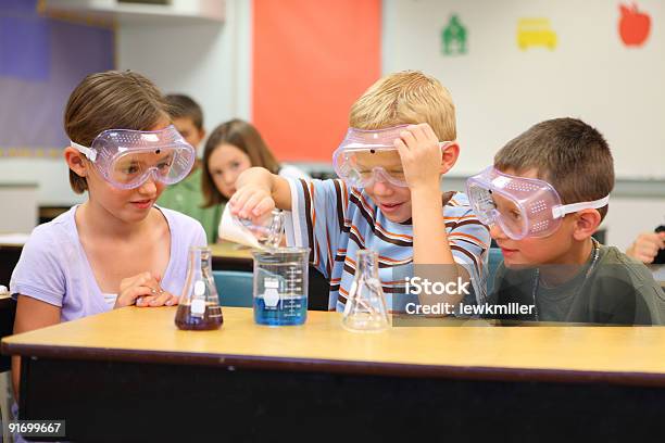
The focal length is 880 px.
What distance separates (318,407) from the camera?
57.1 inches

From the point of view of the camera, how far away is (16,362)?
2027 millimetres

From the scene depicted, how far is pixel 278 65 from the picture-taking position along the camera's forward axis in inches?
259

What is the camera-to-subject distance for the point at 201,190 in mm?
4590

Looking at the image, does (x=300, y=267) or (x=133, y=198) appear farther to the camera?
(x=133, y=198)

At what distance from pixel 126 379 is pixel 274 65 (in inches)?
209

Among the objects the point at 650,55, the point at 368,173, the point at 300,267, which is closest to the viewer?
the point at 300,267

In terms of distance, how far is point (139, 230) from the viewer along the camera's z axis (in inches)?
89.8

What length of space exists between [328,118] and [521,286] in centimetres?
481

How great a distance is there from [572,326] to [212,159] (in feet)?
9.52

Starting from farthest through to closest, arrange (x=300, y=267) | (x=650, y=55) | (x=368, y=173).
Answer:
(x=650, y=55) > (x=368, y=173) > (x=300, y=267)

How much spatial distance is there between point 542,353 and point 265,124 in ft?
17.5

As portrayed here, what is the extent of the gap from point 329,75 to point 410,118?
176 inches

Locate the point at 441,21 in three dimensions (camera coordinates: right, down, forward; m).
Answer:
(0.75, -1.37, 6.02)

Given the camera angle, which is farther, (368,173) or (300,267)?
(368,173)

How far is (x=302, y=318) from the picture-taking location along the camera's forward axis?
173 centimetres

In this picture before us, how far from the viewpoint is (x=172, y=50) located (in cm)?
692

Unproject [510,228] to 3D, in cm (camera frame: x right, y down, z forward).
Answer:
(39, 2, 191)

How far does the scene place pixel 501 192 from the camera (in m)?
1.89

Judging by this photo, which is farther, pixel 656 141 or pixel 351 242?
pixel 656 141

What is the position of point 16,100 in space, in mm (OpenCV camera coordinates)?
(-2240, -860, 6254)

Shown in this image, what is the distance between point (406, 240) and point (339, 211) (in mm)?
220

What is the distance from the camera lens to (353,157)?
2031 millimetres
